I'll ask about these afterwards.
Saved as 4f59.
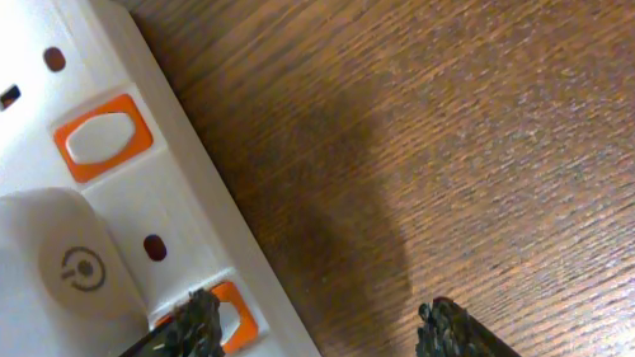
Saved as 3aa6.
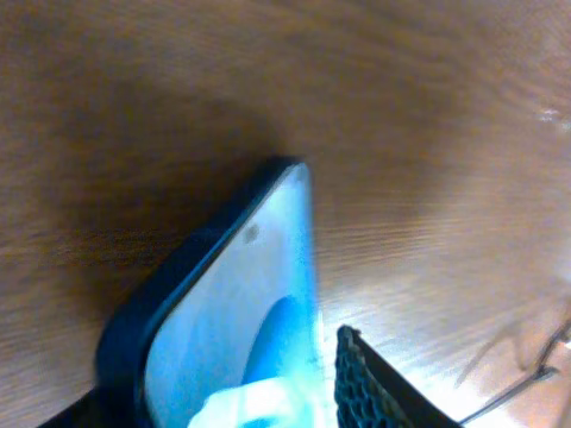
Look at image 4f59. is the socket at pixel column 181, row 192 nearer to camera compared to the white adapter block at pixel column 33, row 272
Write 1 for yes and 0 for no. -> 0
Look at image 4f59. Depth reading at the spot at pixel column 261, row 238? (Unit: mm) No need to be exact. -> 122
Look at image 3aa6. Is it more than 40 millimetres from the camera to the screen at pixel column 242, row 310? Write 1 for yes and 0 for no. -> 1
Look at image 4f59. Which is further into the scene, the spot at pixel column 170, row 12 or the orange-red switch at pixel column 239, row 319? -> spot at pixel column 170, row 12
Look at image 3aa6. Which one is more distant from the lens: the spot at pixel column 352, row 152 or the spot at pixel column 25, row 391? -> spot at pixel column 352, row 152
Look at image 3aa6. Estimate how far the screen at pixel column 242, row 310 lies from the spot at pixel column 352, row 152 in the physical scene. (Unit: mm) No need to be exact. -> 67
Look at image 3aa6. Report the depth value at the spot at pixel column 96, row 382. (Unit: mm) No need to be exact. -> 97
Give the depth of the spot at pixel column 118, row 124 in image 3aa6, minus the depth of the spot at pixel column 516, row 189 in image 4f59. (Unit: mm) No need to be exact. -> -21
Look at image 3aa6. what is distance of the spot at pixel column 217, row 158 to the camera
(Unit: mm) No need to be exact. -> 99
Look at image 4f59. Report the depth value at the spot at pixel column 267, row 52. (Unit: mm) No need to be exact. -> 118
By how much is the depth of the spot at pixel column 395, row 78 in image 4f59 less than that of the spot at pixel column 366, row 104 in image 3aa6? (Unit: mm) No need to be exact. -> 20
